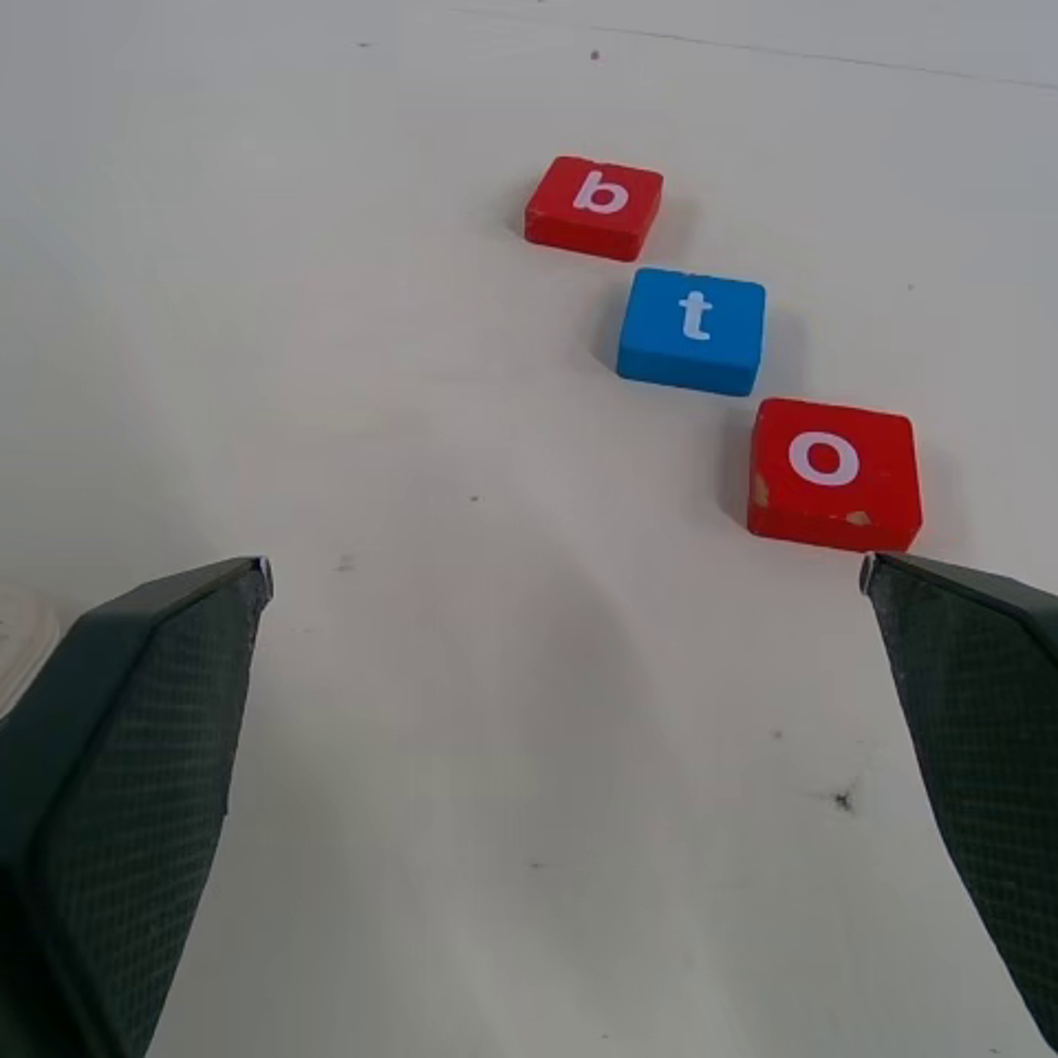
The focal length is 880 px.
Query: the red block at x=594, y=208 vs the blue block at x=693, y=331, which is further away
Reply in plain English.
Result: Looking at the red block at x=594, y=208 and the blue block at x=693, y=331, the one further back is the red block.
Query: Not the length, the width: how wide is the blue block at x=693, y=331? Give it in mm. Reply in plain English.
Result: The real width of the blue block at x=693, y=331 is roughly 33 millimetres.
